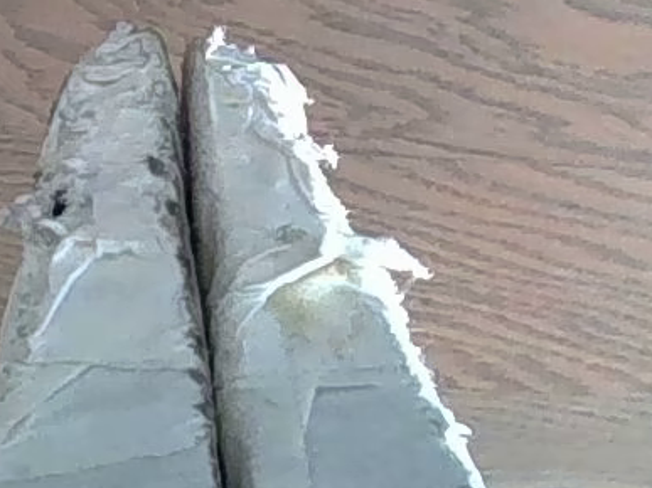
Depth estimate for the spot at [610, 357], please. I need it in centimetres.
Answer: The spot at [610, 357] sits about 64.6cm away.
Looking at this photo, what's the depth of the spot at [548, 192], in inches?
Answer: Maybe 24.0in.
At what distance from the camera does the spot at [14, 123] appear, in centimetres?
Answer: Close to 54.5cm.
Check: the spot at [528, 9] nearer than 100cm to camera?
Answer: yep
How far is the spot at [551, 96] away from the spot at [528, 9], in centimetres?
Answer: It's about 4.8cm.
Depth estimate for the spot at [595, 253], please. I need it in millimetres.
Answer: 625mm or so.
